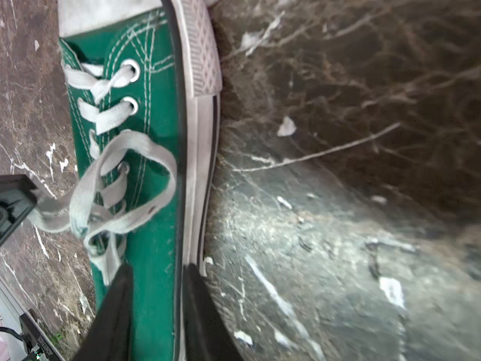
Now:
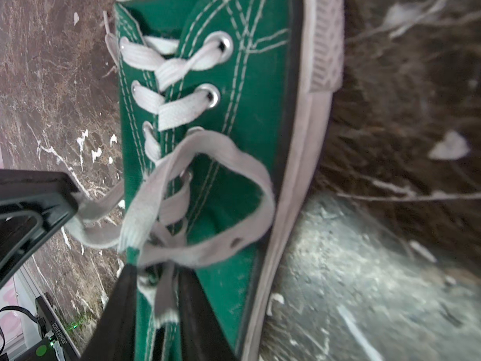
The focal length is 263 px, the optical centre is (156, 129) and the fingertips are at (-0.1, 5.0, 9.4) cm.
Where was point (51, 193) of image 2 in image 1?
[12, 190]
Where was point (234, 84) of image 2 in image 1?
[145, 95]
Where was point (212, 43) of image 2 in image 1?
[125, 67]
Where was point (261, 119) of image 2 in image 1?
[165, 119]
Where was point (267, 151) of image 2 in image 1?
[172, 142]
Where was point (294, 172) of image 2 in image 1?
[194, 155]
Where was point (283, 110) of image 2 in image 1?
[178, 111]
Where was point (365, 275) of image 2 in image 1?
[257, 228]
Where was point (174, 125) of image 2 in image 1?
[107, 129]
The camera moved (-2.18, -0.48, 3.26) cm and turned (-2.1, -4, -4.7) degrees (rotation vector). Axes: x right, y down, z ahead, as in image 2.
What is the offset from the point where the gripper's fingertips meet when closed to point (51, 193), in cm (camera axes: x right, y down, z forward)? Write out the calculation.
Match in image 1: (12, 190)
Lens distortion: small
Without the rotation = (12, 190) rotated by (2.1, 4, 4.7) degrees = (32, 167)
Parallax in y = 167 - 193 = -26 px
Pixels from centre = 167 - 129 = 38 px
Depth = (focal length × move down - pixels from centre × move ahead) / parallax = (263 × (-0.48) - 38 × 3.26) / (-26) = (-126.24 - 123.88) / (-26) = -250.12 / (-26) = 9.6 cm
Right of the camera ≈ -3.9 cm
Down from the camera ≈ 2.2 cm
Offset = (right, down, depth) - fingertips = (-3.9, 2.2, 9.6) - (-0.1, 5.0, 9.4) = (-3.8, -2.8, 0.2) cm
Would closing now pinch that exact spot? no
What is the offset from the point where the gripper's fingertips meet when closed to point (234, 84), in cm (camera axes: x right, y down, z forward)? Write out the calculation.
Match in image 1: (145, 95)
Lens distortion: small
Without the rotation = (145, 95) rotated by (2.1, 4, 4.7) degrees = (167, 85)
Parallax in x = 167 - 234 = -67 px
Pixels from centre = 167 - 156 = 11 px
Depth = (focal length × move right - pixels from centre × move ahead) / parallax = (263 × (-2.18) - 11 × 3.26) / (-67) = (-573.34 - 35.86) / (-67) = -609.2 / (-67) = 9.1 cm
Right of the camera ≈ 2.7 cm
Down from the camera ≈ -1.4 cm
Offset = (right, down, depth) - fingertips = (2.7, -1.4, 9.1) - (-0.1, 5.0, 9.4) = (2.8, -6.4, -0.3) cm
Would closing now pinch that exact spot? no
